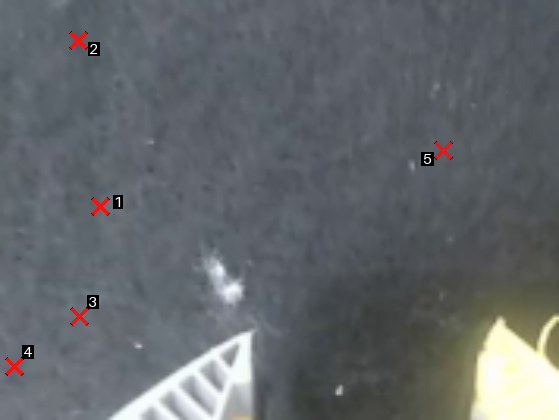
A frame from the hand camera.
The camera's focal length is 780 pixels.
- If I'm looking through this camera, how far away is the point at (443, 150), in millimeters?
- 131 mm
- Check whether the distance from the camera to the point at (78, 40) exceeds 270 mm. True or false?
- false
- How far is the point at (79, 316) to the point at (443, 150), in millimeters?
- 69 mm
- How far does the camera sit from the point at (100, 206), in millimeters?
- 136 mm
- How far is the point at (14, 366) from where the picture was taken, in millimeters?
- 138 mm
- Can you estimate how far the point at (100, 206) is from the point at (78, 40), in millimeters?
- 28 mm
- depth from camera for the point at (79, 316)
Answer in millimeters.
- 137 mm
